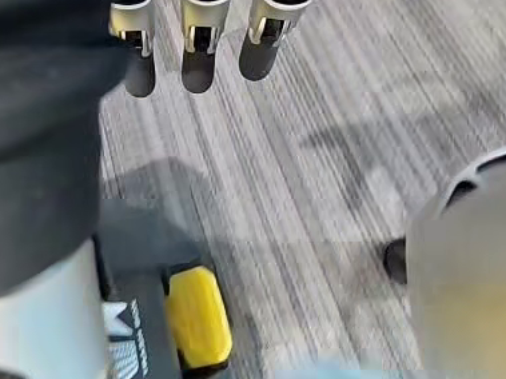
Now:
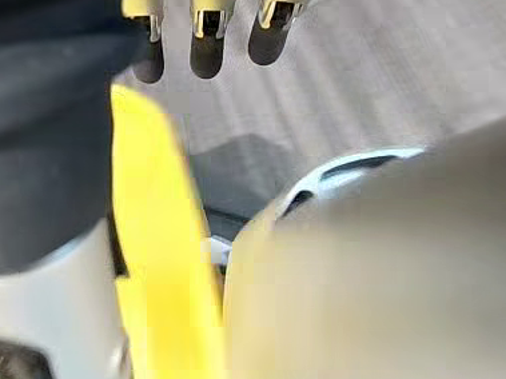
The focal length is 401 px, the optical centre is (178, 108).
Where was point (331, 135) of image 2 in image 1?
[246, 162]
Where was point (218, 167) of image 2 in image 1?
[136, 191]
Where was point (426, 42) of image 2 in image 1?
[340, 79]
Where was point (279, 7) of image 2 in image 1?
on the gripper
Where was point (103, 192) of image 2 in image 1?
on the gripper
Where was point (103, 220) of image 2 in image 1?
on the gripper
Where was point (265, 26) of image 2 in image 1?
on the gripper
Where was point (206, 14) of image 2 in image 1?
on the gripper
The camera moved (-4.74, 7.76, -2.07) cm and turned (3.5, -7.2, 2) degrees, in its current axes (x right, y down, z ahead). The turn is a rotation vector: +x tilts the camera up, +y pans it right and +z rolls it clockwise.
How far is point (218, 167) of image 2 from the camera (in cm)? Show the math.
In image 1: (136, 191)
Lens distortion: small
Without the rotation = (136, 191) rotated by (-3.5, 7.2, -2) degrees = (190, 217)
Disparity in y = 217 - 167 = 50 px
Pixels from centre = 217 - 108 = 109 px
Depth = (focal length * move down - pixels from centre * move ahead) / disparity = (401 * 7.76 - 109 * (-2.07)) / 50 = (3111.76 - (-225.63)) / 50 = 3337.39 / 50 = 66.7 cm
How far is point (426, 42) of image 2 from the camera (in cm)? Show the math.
In image 1: (340, 79)
Lens distortion: small
Without the rotation = (340, 79) rotated by (-3.5, 7.2, -2) degrees = (401, 96)
Disparity in y = 96 - 42 = 54 px
Pixels from centre = 96 - 108 = -12 px
Depth = (focal length * move down - pixels from centre * move ahead) / disparity = (401 * 7.76 - (-12) * (-2.07)) / 54 = (3111.76 - 24.84) / 54 = 3086.92 / 54 = 57.2 cm
